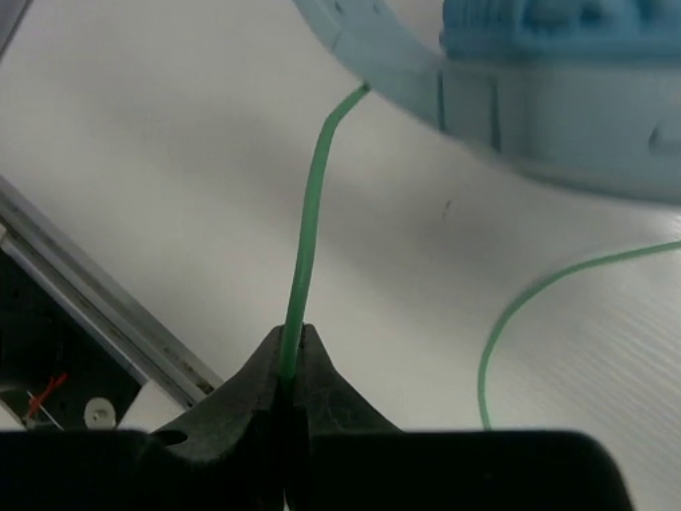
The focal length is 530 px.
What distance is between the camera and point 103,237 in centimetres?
42.1

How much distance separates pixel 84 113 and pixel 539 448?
0.49 metres

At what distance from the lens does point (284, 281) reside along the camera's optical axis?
0.37m

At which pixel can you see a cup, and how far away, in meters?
[605, 62], 0.095 meters

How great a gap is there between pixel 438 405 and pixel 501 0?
264 mm

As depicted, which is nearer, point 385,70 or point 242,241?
point 385,70

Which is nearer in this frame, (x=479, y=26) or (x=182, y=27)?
(x=479, y=26)

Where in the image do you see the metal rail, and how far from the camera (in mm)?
(84,304), 419 mm

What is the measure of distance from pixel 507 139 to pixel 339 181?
0.25 metres

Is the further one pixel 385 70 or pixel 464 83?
pixel 385 70

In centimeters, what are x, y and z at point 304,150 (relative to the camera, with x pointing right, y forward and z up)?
(-2.6, 37.2, 7.4)

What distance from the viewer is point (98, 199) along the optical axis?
42.6cm

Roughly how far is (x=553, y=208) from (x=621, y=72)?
9.29 inches

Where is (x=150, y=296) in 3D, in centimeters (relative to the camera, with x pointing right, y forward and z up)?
(-14.7, 40.1, -3.2)

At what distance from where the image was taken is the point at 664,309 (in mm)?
295

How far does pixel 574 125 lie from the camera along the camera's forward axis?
0.10 metres

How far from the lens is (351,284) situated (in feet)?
1.15

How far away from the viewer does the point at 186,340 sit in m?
0.39

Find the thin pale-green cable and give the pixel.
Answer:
(311, 225)

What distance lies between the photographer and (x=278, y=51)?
0.39 m
